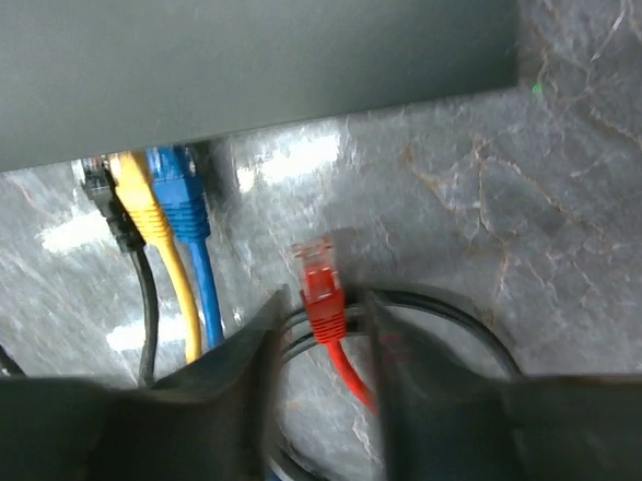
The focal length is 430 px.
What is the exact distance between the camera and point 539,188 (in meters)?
0.13

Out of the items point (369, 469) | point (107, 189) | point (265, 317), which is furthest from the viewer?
point (369, 469)

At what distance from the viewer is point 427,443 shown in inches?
2.03

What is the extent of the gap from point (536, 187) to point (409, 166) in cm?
3.8

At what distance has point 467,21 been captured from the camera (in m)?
0.09

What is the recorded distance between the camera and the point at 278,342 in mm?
105

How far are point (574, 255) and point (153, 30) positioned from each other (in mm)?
136

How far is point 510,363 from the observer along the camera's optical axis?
155 millimetres

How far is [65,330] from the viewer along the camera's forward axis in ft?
0.69

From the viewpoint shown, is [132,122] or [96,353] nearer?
[132,122]

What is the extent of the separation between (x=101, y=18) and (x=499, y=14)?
3.74 inches

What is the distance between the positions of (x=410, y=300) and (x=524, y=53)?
0.09 meters

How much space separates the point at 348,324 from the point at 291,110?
0.09 m

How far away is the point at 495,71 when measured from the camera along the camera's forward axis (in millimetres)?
92

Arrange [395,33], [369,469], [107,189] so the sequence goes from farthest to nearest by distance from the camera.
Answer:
1. [369,469]
2. [107,189]
3. [395,33]

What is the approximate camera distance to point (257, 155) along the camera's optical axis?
0.14 m

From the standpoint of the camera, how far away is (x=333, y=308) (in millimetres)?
148

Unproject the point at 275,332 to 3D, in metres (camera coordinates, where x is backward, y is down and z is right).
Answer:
(-0.105, 0.023, -0.011)

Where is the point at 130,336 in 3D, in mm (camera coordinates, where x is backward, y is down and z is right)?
(-202, 45, -89)

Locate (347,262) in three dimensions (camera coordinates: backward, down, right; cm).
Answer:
(-15.4, 0.8, 0.9)

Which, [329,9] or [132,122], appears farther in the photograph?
[132,122]

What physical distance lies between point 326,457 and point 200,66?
18.5 cm
